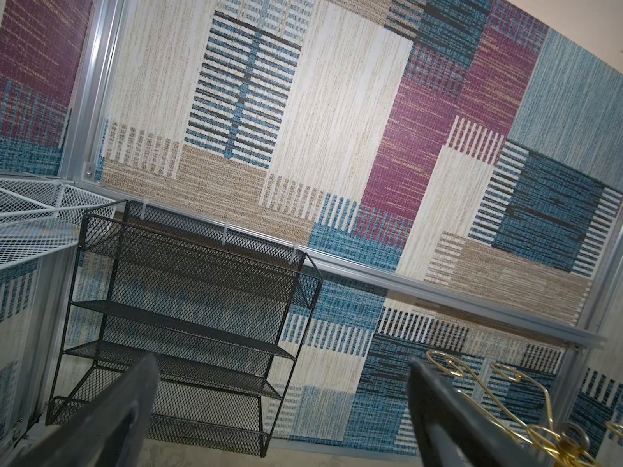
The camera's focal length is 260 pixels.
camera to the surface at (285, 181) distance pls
19.7 inches.

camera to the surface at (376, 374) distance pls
25.3 inches.

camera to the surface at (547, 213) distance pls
27.4 inches.

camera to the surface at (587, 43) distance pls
24.7 inches.

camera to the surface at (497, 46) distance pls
22.4 inches.

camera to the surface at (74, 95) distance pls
14.1 inches.

